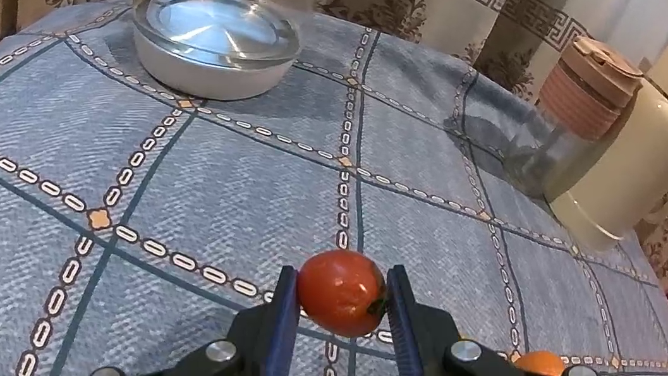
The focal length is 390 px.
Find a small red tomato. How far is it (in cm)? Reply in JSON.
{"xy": [341, 292], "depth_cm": 11.3}
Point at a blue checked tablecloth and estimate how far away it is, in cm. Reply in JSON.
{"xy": [31, 172], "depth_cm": 15.3}
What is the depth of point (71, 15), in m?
0.277
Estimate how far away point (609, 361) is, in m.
0.238
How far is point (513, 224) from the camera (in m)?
0.321
